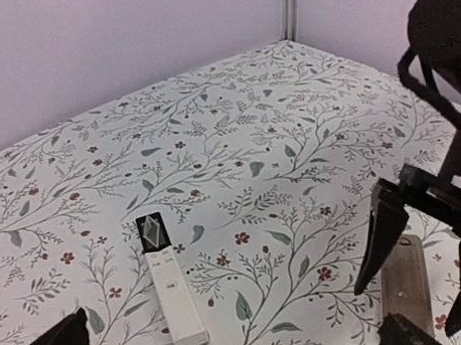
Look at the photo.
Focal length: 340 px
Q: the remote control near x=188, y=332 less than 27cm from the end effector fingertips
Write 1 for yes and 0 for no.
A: 1
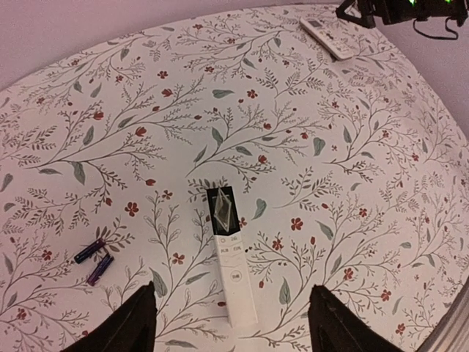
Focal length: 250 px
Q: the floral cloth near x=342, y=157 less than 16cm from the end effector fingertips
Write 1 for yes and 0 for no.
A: 0
